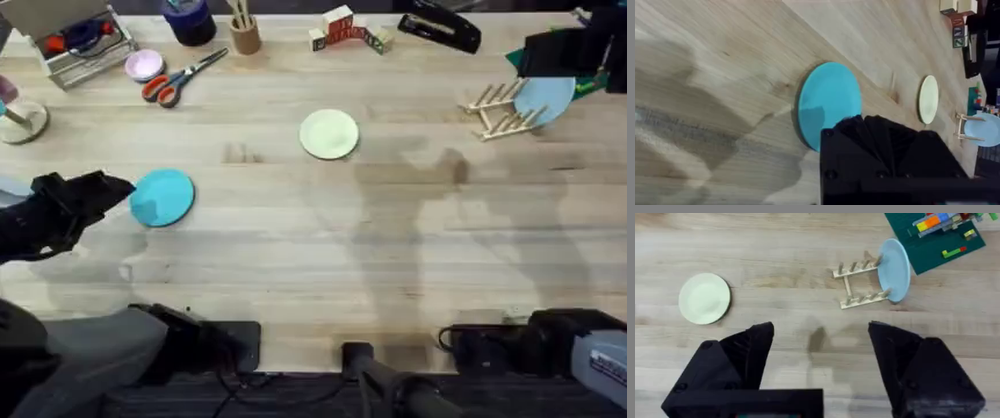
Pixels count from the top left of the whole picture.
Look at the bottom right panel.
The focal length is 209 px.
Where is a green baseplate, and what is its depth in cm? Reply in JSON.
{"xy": [932, 242], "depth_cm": 45.0}
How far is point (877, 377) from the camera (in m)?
0.420
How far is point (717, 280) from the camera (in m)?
0.459
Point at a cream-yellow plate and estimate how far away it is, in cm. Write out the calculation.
Pixel: (705, 298)
Edges: (678, 298), (731, 298)
Size in pixels = 731 − 678 = 53 px
True size ≈ 12.0 cm
Depth = focal length × true size / size in pixels = 209 × 12.0 / 53 = 47.3 cm
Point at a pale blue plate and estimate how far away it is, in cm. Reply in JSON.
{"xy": [895, 270], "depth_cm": 37.4}
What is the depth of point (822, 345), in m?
0.435
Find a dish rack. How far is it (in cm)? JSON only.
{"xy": [863, 284], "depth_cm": 44.8}
